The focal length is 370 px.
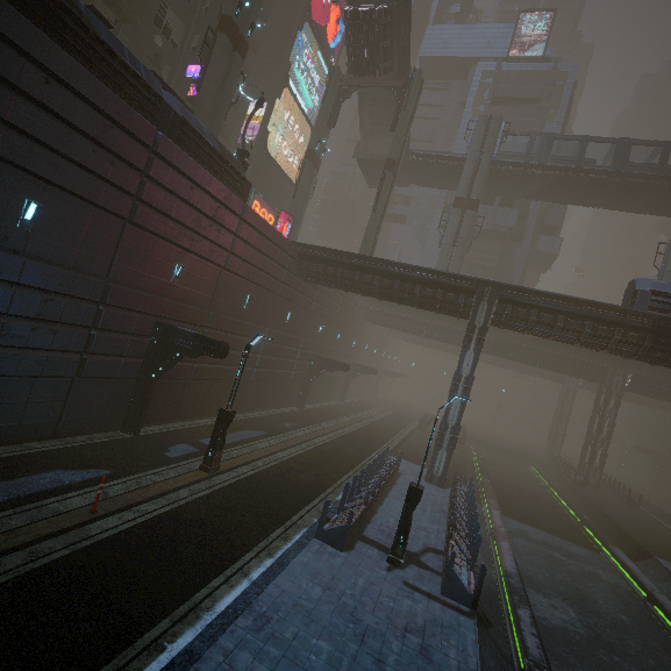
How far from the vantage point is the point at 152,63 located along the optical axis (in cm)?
2417

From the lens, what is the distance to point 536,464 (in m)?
43.8

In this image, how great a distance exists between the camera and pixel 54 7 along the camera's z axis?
33.9ft

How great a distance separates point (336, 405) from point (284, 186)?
80.9ft

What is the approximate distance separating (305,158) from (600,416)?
1461 inches

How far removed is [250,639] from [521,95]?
192ft

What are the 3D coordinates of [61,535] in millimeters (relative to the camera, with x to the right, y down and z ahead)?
(-6424, 4672, 8798)

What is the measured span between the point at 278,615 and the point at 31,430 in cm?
1048

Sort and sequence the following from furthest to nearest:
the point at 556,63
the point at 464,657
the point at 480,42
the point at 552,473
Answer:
the point at 480,42 > the point at 556,63 > the point at 552,473 > the point at 464,657

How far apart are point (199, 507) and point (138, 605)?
168 inches

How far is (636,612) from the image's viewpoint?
16140 mm

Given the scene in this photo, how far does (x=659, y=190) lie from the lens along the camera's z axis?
30.7m

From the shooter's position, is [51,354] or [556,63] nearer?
[51,354]

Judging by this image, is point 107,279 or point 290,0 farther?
point 290,0

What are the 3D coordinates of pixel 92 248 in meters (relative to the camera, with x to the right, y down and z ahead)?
(-8.47, -3.05, 12.86)

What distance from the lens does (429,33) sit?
178 feet

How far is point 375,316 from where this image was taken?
145ft

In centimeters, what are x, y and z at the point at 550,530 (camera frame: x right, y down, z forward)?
(1339, 1213, 2352)

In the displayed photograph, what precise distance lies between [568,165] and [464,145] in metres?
18.8

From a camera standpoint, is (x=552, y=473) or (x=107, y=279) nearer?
(x=107, y=279)

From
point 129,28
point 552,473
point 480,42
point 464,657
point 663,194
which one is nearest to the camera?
point 464,657

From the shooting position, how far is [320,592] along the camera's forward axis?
9534 mm

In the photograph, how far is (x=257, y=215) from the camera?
2057 centimetres
